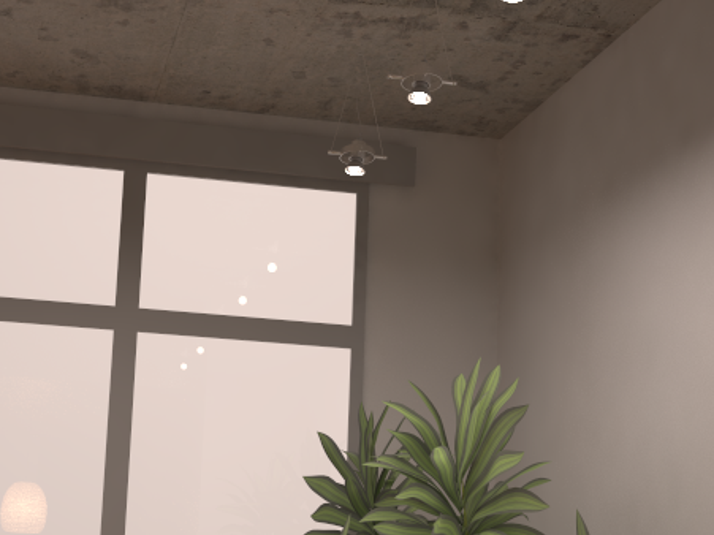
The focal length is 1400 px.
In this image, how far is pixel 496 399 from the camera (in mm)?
4400

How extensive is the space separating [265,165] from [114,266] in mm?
786

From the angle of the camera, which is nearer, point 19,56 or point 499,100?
point 19,56

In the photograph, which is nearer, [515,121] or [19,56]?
[19,56]

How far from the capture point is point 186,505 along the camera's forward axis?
5.67 meters

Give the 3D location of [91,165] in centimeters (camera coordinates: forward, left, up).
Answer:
(587, 112, 43)

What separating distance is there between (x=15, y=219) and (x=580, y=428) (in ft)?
8.00

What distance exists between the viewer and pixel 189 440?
5.73 meters

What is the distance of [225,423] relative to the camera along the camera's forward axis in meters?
5.79

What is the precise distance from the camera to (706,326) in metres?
4.38

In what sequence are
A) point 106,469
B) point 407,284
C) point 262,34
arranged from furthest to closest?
point 407,284 → point 106,469 → point 262,34

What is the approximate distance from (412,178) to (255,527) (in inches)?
65.8

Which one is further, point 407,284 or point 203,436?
point 407,284

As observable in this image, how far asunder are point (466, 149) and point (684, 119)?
176cm

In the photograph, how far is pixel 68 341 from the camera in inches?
224

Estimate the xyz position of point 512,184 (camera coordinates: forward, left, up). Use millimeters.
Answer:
(6184, -668, 356)

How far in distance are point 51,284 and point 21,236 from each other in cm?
24

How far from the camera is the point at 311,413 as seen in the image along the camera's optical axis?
5886 millimetres

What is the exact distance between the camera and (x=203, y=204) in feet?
19.6

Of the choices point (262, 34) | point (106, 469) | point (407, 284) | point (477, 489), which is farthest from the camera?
point (407, 284)

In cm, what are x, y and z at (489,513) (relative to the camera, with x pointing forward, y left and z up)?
(423, -40, -74)

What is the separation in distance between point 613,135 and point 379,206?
129cm

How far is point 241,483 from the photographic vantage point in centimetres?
575
